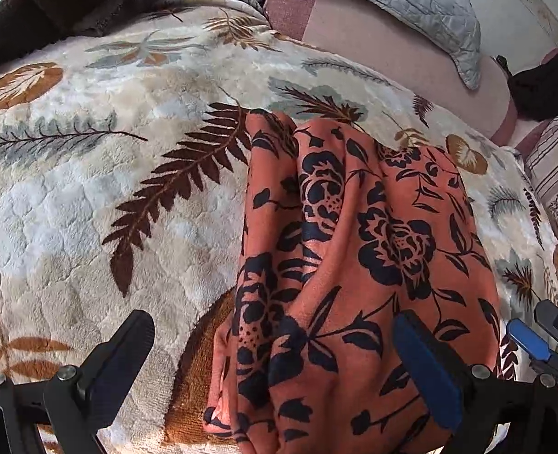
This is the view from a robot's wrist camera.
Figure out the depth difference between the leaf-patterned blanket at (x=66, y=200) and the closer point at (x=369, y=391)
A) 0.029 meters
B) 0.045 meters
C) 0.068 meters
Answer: B)
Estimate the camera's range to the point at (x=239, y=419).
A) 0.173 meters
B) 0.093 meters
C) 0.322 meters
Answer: B)
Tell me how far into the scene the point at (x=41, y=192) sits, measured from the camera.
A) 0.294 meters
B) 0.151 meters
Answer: B)
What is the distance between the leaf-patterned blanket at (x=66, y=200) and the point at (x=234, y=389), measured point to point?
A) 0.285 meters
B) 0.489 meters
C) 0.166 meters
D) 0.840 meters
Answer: C)
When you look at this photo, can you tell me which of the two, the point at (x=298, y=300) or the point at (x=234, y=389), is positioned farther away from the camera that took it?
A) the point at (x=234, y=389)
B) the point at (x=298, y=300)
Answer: B)
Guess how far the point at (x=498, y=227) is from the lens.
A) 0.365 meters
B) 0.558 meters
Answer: A)
